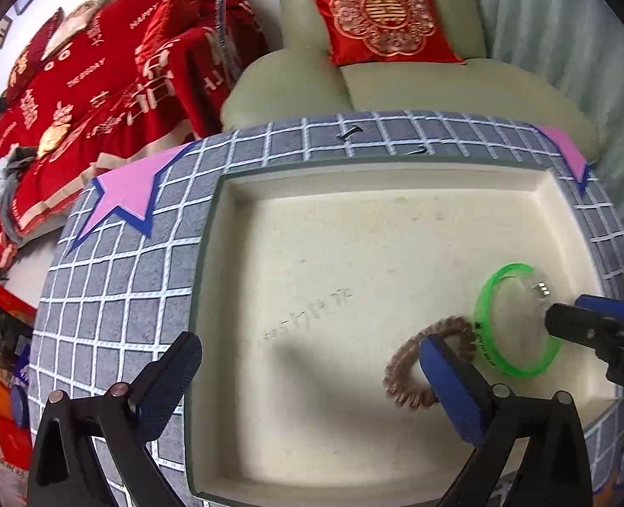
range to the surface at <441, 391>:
80 mm
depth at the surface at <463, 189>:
186 mm
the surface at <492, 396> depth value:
59 mm
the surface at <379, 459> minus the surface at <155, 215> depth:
-110 mm
